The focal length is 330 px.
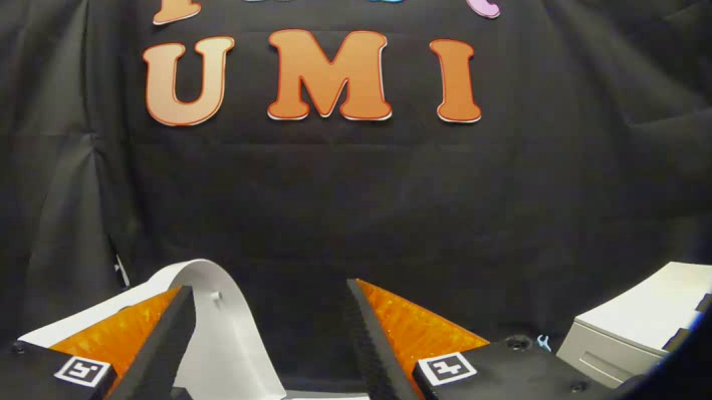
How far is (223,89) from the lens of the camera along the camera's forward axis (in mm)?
964

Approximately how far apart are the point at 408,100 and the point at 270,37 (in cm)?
53.1

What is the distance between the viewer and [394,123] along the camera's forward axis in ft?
3.413

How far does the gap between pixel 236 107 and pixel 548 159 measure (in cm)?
118.1

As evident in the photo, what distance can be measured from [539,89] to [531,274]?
32.04 inches

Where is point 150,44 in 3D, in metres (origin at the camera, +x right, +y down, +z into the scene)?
(-0.738, -0.657, 0.907)

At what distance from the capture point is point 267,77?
97.7 cm

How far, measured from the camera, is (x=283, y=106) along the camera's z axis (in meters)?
0.992

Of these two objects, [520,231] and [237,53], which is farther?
[520,231]

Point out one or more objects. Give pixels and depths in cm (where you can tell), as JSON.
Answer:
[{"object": "white cabinet", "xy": [637, 335]}, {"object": "cloth wall", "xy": [325, 204], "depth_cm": 104.3}, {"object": "toilet lid", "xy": [225, 335]}]

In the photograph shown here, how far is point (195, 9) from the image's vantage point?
0.907 m

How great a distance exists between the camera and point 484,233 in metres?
1.116

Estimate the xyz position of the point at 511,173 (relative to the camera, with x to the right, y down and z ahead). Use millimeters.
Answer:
(577, -87, 1112)

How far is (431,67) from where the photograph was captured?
104.2 cm

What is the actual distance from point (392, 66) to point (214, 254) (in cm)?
95.2

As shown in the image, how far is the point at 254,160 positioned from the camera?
39.56 inches
